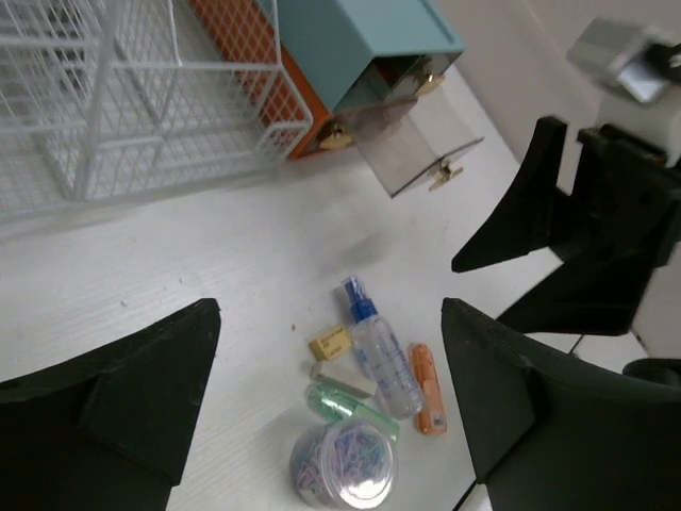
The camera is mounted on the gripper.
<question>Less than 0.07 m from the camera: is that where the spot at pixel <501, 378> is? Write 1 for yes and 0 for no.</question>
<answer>0</answer>
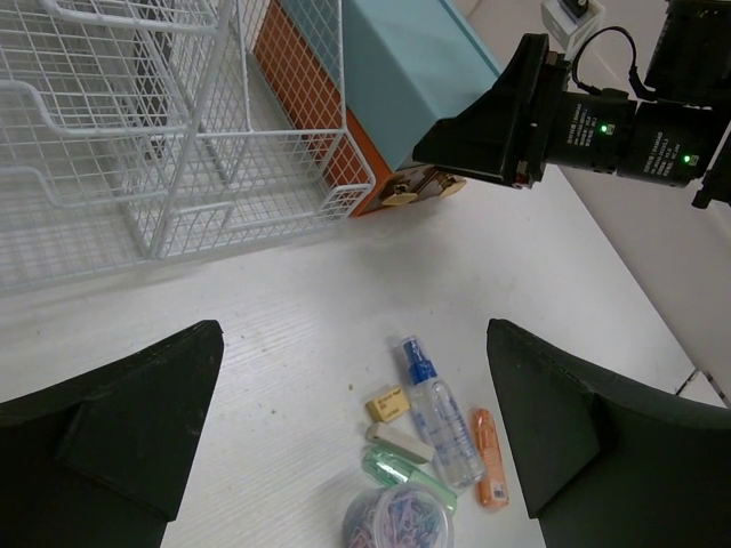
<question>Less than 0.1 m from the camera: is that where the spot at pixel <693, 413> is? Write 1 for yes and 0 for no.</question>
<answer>1</answer>
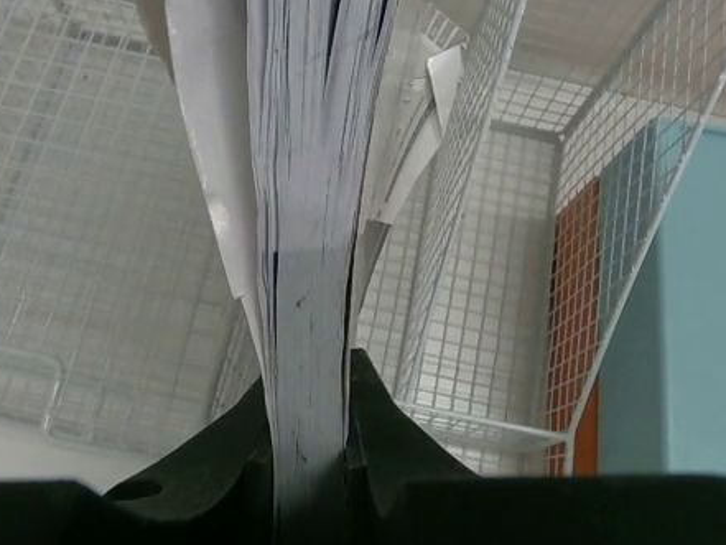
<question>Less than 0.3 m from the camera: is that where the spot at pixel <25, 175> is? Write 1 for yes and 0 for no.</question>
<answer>0</answer>
